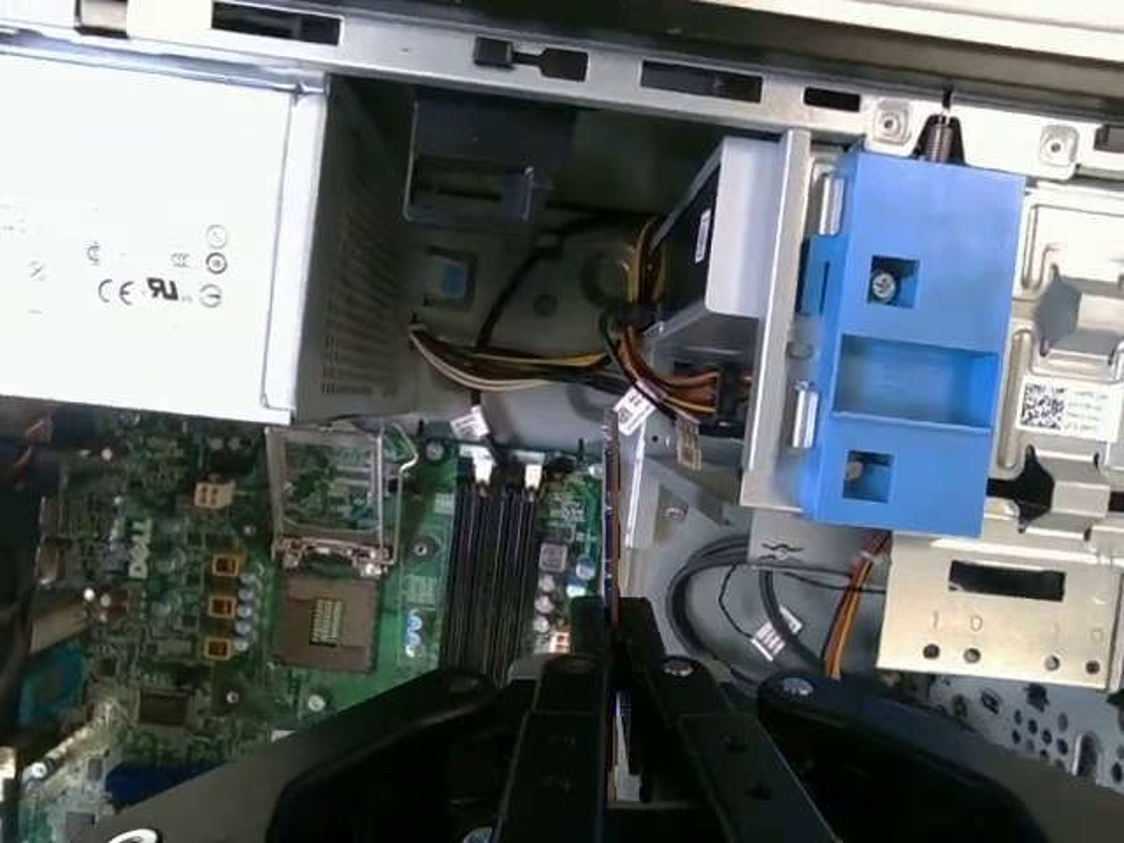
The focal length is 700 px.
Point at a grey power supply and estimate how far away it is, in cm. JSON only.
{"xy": [143, 246], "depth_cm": 15.7}
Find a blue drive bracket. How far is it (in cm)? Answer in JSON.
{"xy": [914, 352], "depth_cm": 16.0}
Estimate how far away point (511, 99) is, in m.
0.156
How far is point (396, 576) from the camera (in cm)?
30.6
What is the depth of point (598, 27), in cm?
14.7
